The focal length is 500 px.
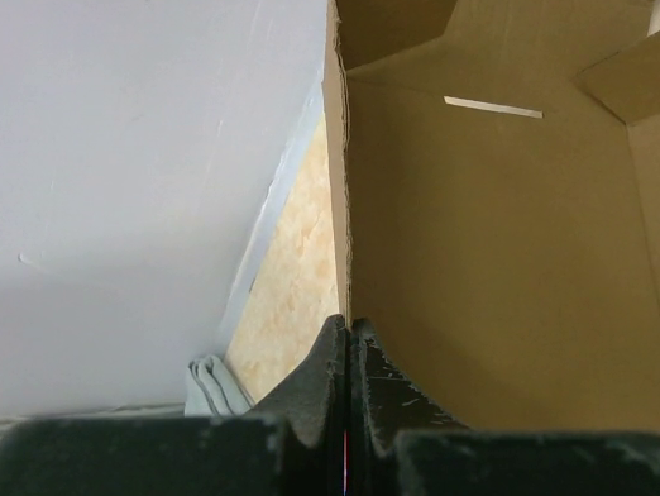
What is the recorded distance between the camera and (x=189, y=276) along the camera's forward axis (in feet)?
2.12

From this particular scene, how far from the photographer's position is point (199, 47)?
0.49m

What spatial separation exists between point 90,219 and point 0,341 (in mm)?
187

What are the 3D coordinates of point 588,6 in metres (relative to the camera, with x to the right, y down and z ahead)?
(0.125, -0.116, 0.235)

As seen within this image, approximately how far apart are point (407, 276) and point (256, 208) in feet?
1.49

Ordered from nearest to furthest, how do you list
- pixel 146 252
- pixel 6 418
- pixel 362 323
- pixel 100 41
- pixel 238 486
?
pixel 238 486, pixel 362 323, pixel 100 41, pixel 146 252, pixel 6 418

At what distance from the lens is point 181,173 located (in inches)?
22.04

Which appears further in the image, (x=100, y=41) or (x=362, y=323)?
(x=100, y=41)

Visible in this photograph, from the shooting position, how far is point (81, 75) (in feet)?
1.51

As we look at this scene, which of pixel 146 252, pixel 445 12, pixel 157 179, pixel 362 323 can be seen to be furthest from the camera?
pixel 146 252

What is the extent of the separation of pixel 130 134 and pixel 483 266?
42.2 centimetres

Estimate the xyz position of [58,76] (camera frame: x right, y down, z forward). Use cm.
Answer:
(-24.1, -15.2, 45.3)

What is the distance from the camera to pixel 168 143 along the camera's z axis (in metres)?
0.53

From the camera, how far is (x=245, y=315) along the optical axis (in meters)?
0.66

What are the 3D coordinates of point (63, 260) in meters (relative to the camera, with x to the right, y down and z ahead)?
(-0.294, 0.014, 0.556)

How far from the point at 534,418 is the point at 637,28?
20.1 centimetres

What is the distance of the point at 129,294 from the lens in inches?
24.40

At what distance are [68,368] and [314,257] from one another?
0.37m

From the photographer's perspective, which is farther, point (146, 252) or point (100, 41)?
point (146, 252)

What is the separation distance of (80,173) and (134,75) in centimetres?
11.5

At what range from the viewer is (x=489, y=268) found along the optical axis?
0.21 meters

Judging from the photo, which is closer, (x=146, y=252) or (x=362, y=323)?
(x=362, y=323)

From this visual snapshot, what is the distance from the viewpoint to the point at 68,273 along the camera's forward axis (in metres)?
0.57
